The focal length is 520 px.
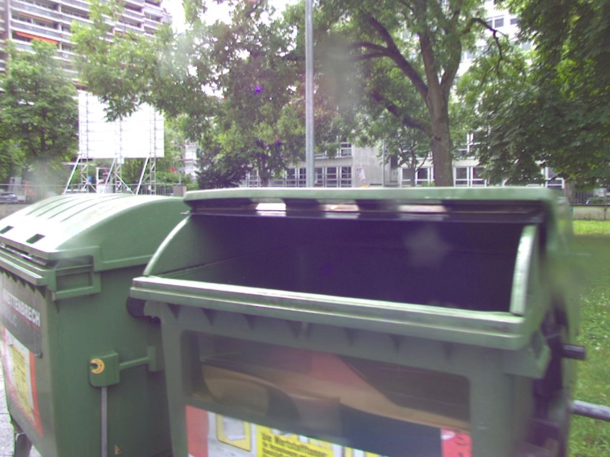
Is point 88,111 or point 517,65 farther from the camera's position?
point 88,111

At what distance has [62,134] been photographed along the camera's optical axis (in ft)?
107

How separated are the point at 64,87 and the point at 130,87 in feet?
89.5

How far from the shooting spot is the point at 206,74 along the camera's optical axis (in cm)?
930

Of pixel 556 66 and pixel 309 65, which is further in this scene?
pixel 556 66

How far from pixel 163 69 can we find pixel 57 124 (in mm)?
27665

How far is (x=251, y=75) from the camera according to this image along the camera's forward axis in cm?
980

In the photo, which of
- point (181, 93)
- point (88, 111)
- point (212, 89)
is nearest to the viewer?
point (181, 93)

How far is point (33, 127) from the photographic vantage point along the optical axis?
3189cm

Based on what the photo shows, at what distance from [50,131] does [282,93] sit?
26.7 meters

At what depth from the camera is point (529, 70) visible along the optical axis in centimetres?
1687

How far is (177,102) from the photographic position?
1091cm

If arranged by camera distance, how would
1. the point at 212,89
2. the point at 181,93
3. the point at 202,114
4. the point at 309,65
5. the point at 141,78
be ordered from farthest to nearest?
the point at 202,114 → the point at 212,89 → the point at 181,93 → the point at 141,78 → the point at 309,65

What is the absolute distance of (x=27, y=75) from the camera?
33.7 metres

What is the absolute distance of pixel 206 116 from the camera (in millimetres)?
14275

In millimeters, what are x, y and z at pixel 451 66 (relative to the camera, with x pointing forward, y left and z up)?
(12312, -3504, 3784)

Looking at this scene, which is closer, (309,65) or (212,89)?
(309,65)

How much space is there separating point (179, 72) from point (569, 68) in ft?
41.8

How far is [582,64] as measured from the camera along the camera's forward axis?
1492 cm

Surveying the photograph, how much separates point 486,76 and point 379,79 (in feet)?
20.0

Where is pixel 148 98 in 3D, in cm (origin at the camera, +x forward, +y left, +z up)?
(1061, 327, 264)

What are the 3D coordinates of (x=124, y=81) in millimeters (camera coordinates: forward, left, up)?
(8989, 3206, 2536)

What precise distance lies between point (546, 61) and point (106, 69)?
13.1 m
